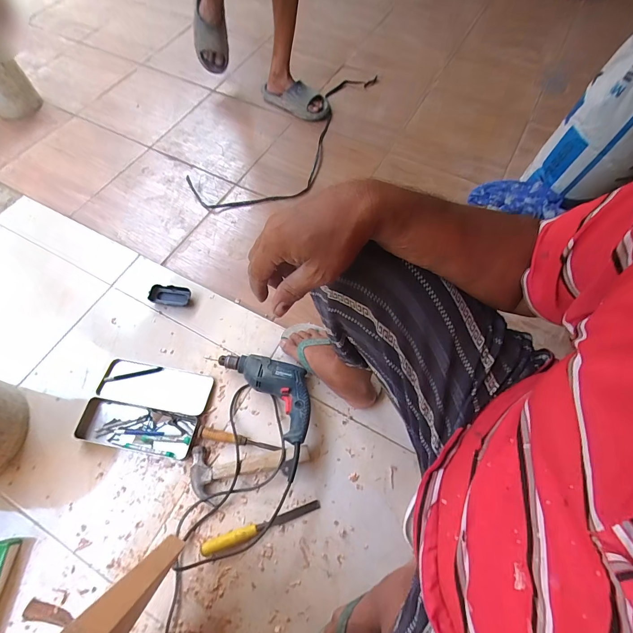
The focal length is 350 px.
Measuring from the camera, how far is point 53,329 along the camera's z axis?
99.4cm

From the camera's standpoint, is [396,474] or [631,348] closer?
[631,348]

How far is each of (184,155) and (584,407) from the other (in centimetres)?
142.6

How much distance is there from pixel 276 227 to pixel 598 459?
28.6 cm

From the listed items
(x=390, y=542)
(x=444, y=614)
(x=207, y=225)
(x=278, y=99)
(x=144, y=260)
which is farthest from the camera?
(x=278, y=99)

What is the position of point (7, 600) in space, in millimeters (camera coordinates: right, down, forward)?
(-582, 534, 650)

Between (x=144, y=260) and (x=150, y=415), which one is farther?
(x=144, y=260)

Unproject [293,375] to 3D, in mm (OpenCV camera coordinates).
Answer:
(-51, 133, 784)

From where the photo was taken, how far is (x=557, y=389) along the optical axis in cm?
27.1

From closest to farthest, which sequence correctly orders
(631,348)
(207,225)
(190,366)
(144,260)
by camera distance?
(631,348) → (190,366) → (144,260) → (207,225)

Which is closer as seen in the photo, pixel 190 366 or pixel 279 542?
pixel 279 542

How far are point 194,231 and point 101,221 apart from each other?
32.6cm

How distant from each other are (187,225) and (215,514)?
84.7 centimetres

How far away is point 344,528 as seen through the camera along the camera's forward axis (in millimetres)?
697

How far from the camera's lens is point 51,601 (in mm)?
651

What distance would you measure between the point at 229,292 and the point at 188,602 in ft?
2.320

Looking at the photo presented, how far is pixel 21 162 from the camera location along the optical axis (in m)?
1.316

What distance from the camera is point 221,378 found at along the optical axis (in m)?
0.839

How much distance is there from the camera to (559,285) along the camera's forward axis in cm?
32.3

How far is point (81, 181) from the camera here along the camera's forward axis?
1239 millimetres

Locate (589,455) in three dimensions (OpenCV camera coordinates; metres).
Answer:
(0.175, 0.089, 0.222)

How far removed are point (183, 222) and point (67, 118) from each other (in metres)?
0.869

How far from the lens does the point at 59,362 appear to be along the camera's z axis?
2.835ft
